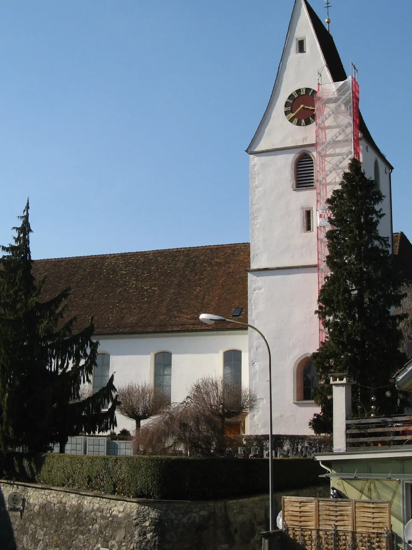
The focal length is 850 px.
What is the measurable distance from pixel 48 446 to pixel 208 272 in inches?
553

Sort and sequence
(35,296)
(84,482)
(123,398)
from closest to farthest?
(84,482), (35,296), (123,398)

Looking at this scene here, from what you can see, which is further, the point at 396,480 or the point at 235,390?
the point at 235,390

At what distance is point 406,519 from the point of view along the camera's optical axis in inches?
699

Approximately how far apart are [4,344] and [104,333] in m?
10.4

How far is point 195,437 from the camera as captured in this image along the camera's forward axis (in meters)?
28.1

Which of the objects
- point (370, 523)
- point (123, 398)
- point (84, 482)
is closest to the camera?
point (370, 523)

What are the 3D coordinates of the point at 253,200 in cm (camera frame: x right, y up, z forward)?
(195, 307, 3495)

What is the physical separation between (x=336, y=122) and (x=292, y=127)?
2.19 m

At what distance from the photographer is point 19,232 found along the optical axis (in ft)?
94.6

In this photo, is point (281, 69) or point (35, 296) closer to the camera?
point (35, 296)

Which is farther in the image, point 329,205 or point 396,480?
point 329,205

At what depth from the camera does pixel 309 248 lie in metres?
33.2

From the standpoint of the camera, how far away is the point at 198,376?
3542 cm

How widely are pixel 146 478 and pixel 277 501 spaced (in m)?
4.06

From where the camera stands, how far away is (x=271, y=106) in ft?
117

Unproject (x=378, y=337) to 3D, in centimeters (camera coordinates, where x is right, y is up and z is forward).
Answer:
(541, -197, 2662)

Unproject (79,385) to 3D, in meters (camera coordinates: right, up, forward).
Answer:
(-4.18, -3.64, 27.90)

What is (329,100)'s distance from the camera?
3375 centimetres

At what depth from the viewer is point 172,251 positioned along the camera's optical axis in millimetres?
41849

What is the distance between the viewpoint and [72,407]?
2776 centimetres

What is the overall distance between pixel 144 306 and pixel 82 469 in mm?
14982

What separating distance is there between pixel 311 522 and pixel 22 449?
1252cm
